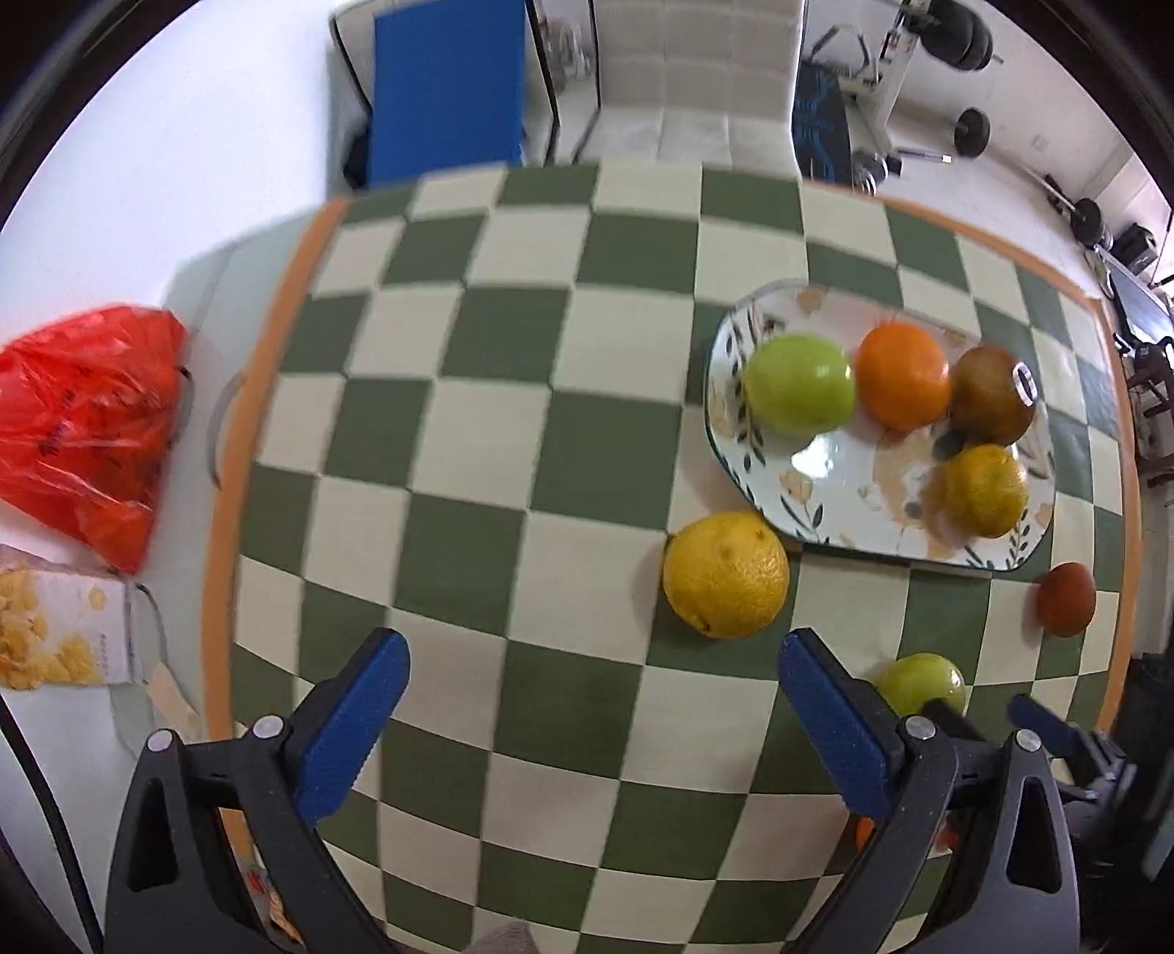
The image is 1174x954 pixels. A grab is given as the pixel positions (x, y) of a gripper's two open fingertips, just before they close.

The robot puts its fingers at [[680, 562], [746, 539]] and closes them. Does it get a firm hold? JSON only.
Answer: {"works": false, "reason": "too_narrow"}

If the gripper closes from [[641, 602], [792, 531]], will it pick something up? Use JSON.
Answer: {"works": true}

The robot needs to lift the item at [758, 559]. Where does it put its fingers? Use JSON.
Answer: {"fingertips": [[706, 655], [736, 492]]}

